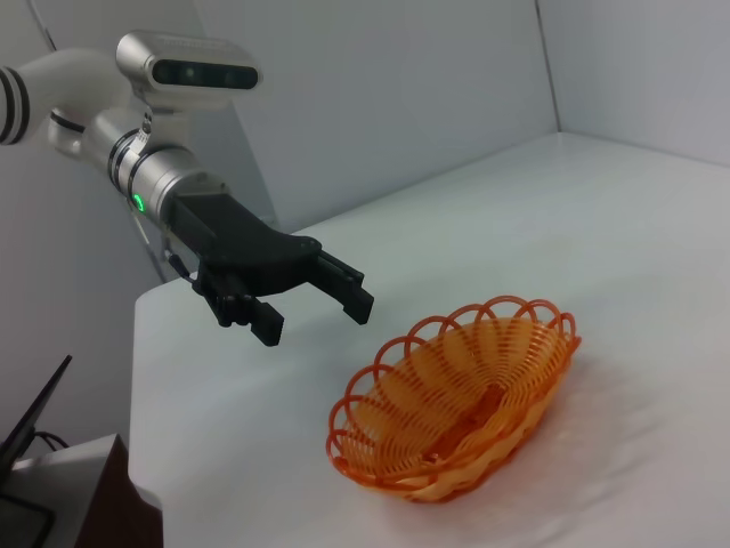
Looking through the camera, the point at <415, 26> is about 851 millimeters away.
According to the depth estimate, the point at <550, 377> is 388 millimeters from the camera.
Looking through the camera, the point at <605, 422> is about 397 millimeters away.
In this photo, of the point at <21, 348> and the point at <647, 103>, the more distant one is the point at <21, 348>.
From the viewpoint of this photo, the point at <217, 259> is 439 millimeters away.
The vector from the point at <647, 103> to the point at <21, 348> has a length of 974 millimeters.
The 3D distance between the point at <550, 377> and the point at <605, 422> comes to 44 millimeters.
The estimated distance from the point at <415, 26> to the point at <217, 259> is 529 millimeters.
